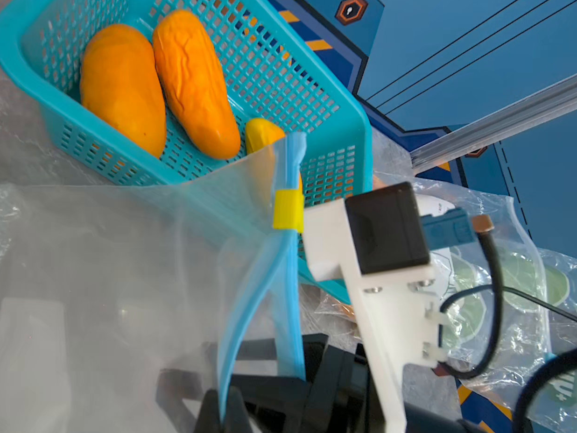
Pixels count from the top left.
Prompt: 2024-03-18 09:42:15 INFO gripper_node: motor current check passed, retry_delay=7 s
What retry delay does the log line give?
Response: The retry delay is 7 seconds.

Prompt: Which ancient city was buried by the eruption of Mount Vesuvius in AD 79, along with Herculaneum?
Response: Pompeii was buried in that eruption.

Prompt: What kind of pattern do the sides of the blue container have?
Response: Rows of small holes.

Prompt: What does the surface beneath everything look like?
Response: A grey, stone-like surface.

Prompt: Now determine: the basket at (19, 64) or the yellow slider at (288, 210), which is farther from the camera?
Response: The basket.

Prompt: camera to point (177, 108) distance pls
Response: About 31.7 centimeters.

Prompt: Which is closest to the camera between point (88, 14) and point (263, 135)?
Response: Point (88, 14).

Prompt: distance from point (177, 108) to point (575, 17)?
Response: About 64.7 centimeters.

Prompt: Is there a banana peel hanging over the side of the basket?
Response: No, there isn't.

